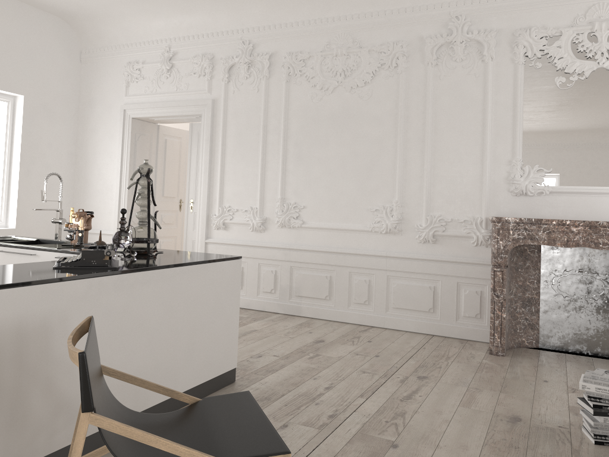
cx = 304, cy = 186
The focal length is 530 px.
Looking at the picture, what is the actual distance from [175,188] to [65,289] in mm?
5843

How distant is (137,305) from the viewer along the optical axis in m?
2.82

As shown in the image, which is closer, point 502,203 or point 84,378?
point 84,378

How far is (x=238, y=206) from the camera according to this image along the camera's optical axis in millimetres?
6514

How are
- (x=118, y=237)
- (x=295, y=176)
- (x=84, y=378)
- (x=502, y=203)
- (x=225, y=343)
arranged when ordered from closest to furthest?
(x=84, y=378), (x=118, y=237), (x=225, y=343), (x=502, y=203), (x=295, y=176)

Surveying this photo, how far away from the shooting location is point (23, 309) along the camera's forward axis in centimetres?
222

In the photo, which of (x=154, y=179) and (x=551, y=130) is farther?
(x=154, y=179)

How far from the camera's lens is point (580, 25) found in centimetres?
497

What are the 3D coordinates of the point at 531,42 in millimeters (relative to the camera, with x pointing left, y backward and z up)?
(-2218, -5125, 1402)

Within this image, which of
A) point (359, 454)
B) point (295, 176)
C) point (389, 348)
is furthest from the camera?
point (295, 176)

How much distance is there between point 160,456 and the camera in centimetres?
184

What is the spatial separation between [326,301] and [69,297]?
383 cm

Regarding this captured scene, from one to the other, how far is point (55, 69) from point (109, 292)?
19.2 ft

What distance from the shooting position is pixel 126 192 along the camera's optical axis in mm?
7314

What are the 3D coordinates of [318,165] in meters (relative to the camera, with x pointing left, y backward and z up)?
(-0.16, -6.07, 0.25)

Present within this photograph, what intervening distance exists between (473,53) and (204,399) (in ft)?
14.5

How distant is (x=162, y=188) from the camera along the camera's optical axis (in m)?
7.96

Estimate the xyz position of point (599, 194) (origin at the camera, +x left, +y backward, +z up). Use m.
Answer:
(-2.71, -4.83, -0.08)

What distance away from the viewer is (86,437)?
2541mm

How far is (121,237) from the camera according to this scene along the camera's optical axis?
3308 millimetres

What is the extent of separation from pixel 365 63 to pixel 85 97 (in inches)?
171

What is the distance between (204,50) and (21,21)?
248 centimetres

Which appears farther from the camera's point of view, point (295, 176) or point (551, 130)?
point (295, 176)
